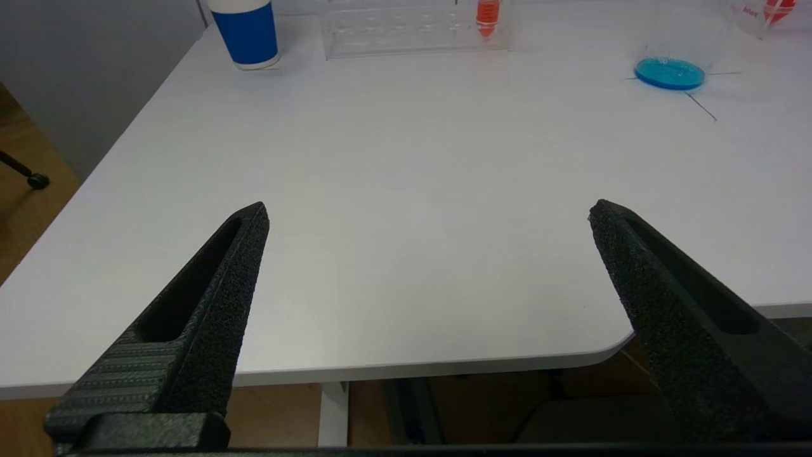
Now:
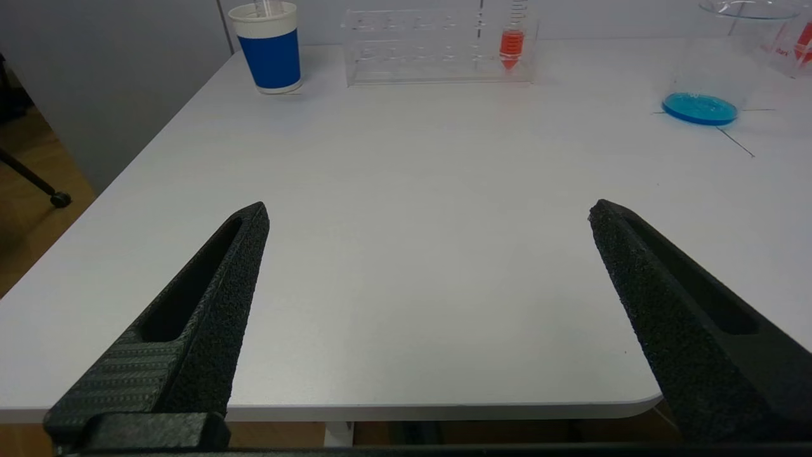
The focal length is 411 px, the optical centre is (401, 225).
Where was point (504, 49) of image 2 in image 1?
[480, 17]
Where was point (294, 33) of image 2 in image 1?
[269, 6]
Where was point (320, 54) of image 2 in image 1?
[296, 26]
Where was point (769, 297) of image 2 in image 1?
[719, 254]
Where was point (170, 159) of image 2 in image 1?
[152, 141]
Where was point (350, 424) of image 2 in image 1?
[345, 384]
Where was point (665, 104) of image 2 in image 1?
[636, 70]
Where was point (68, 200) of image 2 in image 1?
[47, 182]
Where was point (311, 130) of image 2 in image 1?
[291, 107]
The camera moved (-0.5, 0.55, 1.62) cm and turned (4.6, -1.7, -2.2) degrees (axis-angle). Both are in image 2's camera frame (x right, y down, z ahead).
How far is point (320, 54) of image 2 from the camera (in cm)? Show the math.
Same point in image 1: (296, 26)
Lens distortion: small
With the camera's turn undone = (296, 26) rotated by (-4.6, 1.7, 2.2) degrees = (319, 63)
Parallax in y = 63 − 54 = 9 px, too small to triangulate
Estimated depth ≈ 63.1 cm
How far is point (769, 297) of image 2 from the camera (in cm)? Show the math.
Same point in image 1: (719, 254)
Lens distortion: small
With the camera's turn undone = (719, 254) rotated by (-4.6, 1.7, 2.2) degrees = (740, 301)
Parallax in x = 740 − 769 = -29 px
Pixels from centre = 740 − 401 = 339 px
Depth = (focal length × move right − pixels from centre × move ahead) / parallax = (411 × (-0.5) − 339 × 1.62) / (-29) = (-205.5 − 549.18) / (-29) = -754.68 / (-29) = 26.0 cm
